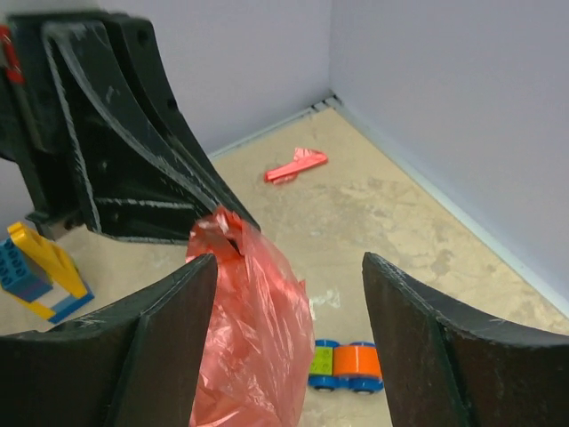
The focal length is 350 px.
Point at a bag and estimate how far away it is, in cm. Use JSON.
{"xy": [260, 342], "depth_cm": 17.7}
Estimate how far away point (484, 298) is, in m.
0.493
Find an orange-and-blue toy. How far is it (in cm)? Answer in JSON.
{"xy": [348, 366], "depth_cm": 40.4}
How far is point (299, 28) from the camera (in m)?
0.657
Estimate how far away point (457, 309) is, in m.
0.087
